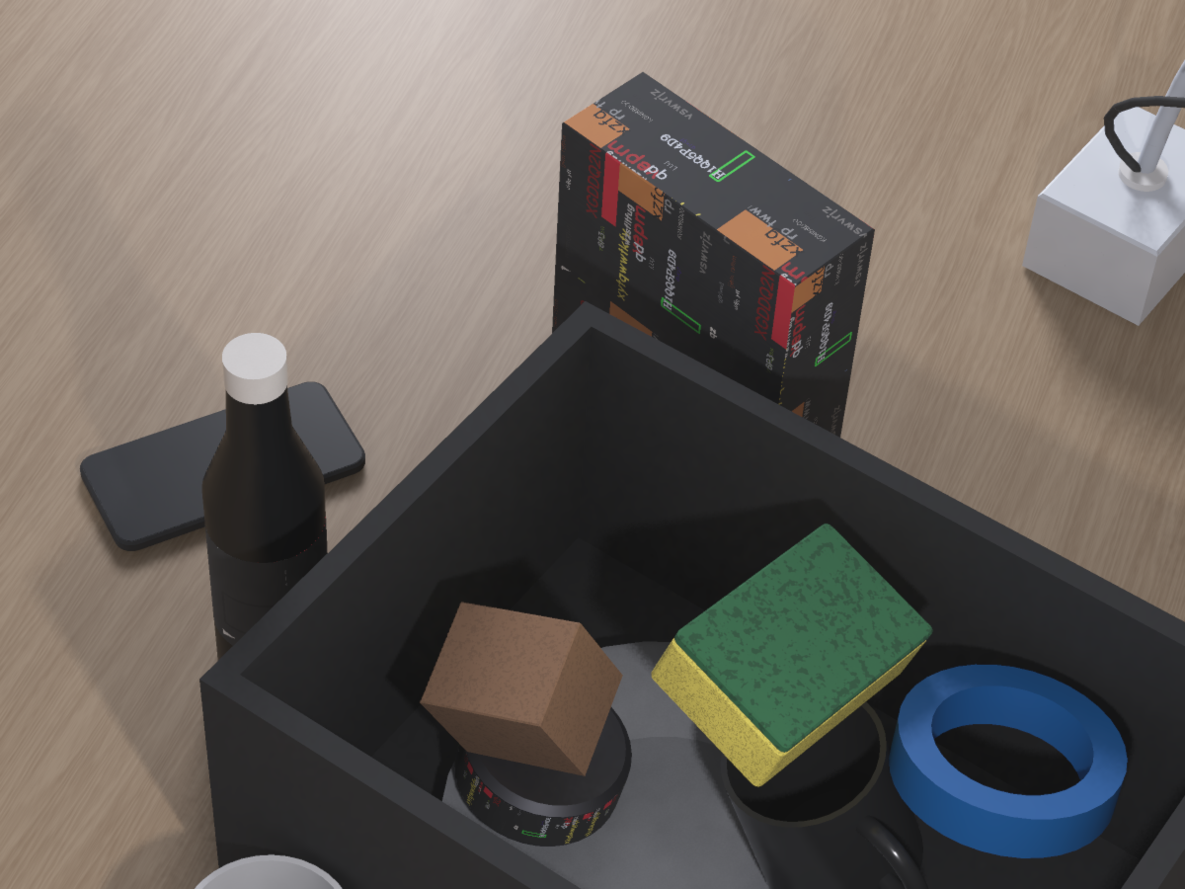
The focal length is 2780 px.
Which of the point at (x=1108, y=224) or the bottle @ (x=259, y=493) is the shorter distance from the camera?
Answer:
the bottle @ (x=259, y=493)
Is the box @ (x=710, y=248) less than 280 cm out from the lens? (yes/no)
Answer:
yes
I'd like the distance from the camera to the point at (x=360, y=494). (Unit: cm)
Answer:
155 cm
